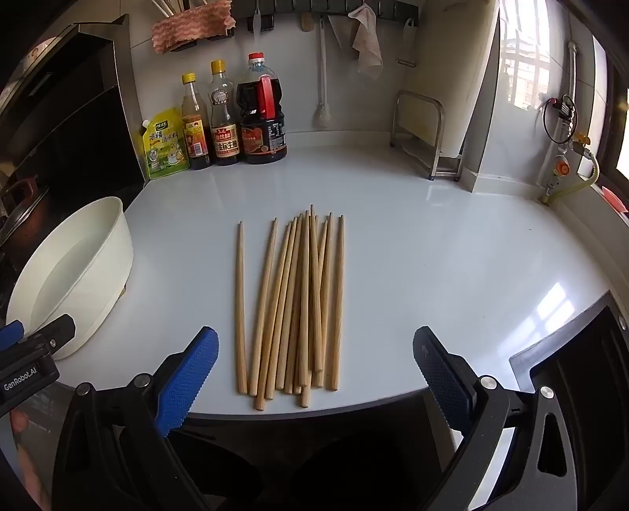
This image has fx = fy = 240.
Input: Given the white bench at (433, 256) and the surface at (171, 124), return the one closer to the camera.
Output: It's the white bench at (433, 256).
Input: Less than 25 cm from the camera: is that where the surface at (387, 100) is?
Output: no
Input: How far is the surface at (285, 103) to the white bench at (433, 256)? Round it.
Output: Close to 49 cm.
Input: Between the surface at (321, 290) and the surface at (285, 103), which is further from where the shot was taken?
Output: It's the surface at (285, 103).
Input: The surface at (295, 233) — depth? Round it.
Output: Estimated at 31 cm.
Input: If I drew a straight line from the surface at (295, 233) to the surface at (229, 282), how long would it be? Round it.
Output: Somewhere around 11 cm.
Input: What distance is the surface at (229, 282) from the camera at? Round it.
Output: 26 cm from the camera.
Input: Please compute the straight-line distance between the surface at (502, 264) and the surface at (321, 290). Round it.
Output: My estimate is 26 cm.
